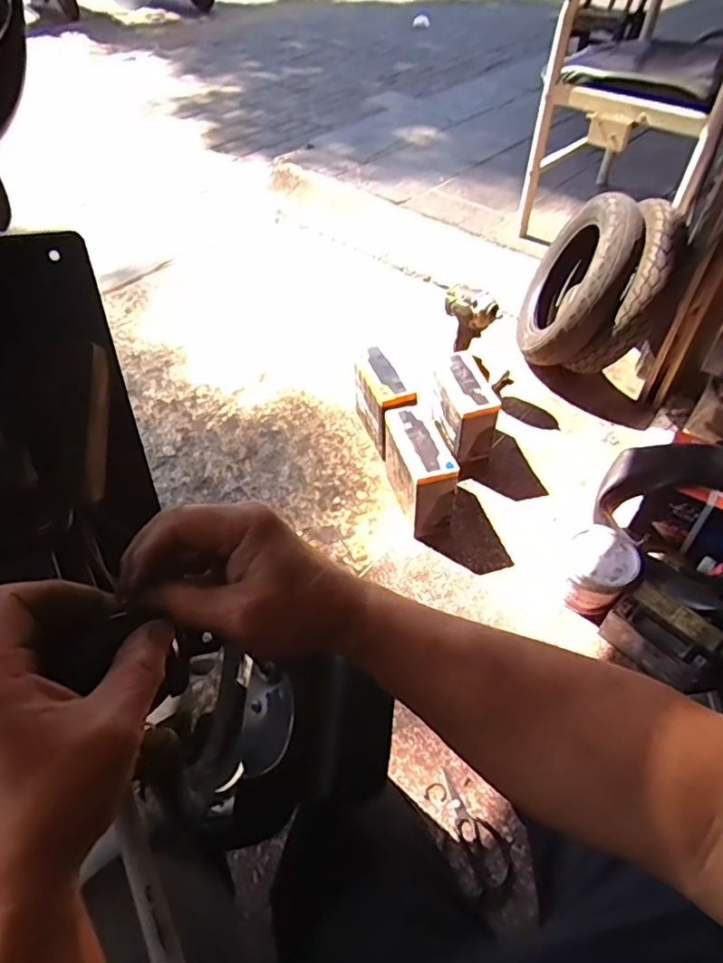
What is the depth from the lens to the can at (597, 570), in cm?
96.6
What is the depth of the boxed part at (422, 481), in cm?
108.3
